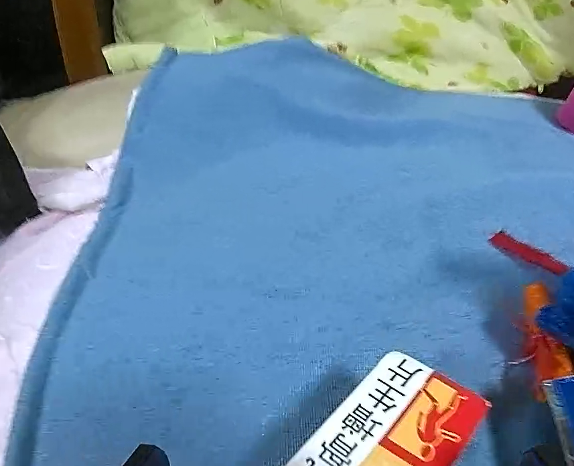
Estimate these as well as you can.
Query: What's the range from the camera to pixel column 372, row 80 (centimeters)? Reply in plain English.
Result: Maybe 54.1 cm.
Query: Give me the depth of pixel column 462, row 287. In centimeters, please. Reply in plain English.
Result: Roughly 24.1 cm from the viewpoint.
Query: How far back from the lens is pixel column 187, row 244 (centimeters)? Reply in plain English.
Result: Roughly 30.6 cm from the viewpoint.
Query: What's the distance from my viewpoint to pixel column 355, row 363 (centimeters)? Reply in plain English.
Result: Around 20.4 cm.
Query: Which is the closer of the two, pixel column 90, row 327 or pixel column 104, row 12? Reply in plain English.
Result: Closer: pixel column 90, row 327
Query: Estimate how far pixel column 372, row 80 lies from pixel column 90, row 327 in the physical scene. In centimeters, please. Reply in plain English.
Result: It's about 46.8 cm.
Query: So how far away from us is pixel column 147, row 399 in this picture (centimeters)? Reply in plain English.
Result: I'd estimate 19.8 cm.
